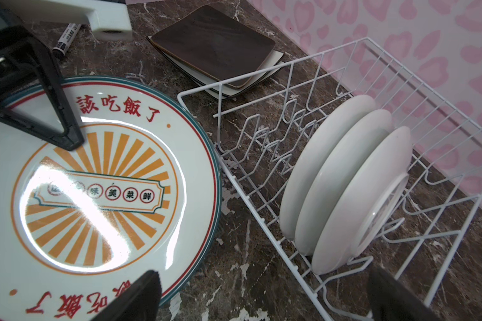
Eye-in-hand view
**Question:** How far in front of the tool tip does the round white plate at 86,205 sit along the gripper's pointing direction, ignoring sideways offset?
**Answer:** about 90 mm

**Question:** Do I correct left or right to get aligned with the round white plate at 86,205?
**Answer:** left

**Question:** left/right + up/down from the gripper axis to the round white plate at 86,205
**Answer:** 153 mm left and 30 mm down

